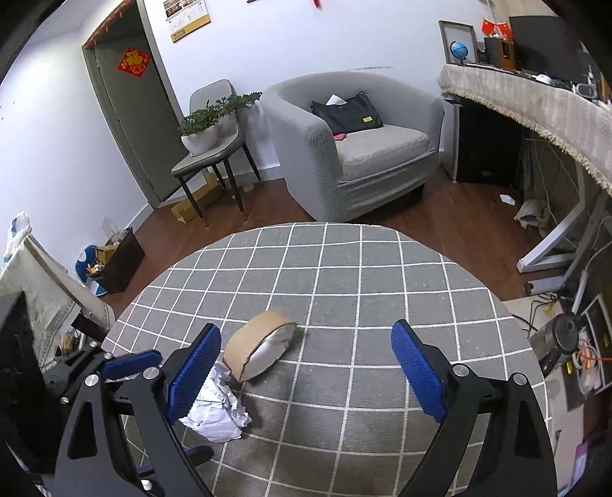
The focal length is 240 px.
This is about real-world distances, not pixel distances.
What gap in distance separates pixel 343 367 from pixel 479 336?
0.110 m

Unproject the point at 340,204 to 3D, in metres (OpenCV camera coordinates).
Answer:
(0.125, -0.193, 0.834)

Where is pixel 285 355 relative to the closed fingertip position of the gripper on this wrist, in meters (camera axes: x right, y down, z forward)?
(-0.017, 0.040, 0.044)

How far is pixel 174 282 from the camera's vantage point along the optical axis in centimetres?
26.8

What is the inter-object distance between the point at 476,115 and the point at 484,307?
1.262 meters

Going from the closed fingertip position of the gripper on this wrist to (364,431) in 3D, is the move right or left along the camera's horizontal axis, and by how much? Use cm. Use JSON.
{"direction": "right", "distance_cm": 3.7}

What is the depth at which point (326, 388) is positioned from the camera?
14.7 centimetres

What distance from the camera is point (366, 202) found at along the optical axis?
0.872 metres

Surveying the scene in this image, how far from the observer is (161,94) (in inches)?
66.08

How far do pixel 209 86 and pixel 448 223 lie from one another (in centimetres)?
158.9

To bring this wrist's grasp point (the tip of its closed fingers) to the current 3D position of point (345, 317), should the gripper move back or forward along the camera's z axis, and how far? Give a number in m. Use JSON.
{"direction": "forward", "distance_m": 0.055}

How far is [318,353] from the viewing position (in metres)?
0.168

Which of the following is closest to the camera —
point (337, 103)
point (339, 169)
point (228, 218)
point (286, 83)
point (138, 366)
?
point (138, 366)

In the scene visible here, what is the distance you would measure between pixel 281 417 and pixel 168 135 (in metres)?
2.707

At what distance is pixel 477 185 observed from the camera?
1.072 meters

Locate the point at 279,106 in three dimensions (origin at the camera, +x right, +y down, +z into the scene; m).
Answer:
(-0.098, -0.555, 0.732)

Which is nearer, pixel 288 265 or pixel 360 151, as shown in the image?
pixel 288 265

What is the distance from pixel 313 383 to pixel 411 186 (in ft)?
3.261

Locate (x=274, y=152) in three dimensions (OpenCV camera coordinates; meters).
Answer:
(-0.212, -0.719, 1.489)

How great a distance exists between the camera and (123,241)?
120.7 centimetres

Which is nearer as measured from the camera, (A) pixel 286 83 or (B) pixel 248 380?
(B) pixel 248 380

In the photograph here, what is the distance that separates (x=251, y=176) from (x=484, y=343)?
171.9cm

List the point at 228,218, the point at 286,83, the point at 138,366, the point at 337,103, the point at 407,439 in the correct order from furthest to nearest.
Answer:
the point at 228,218 > the point at 337,103 > the point at 286,83 > the point at 138,366 > the point at 407,439

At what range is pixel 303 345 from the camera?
0.176 m

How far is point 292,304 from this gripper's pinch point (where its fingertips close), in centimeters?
7.8

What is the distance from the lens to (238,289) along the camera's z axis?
0.769 ft

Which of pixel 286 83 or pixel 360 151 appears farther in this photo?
pixel 286 83
